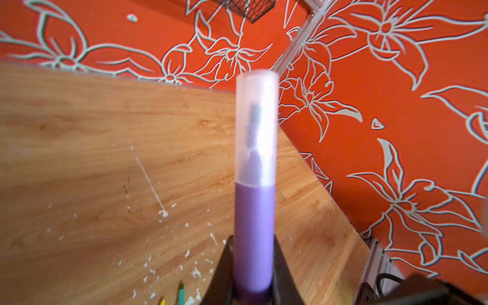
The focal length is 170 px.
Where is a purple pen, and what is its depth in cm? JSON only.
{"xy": [256, 94], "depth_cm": 5.9}
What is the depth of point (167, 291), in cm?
24.8
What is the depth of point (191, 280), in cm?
27.0
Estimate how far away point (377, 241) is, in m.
0.61
